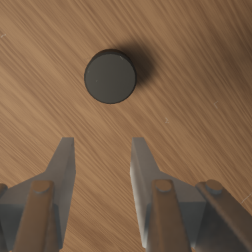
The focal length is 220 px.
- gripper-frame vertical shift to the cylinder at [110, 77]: up: 2 centimetres
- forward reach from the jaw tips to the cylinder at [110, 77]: 6 centimetres
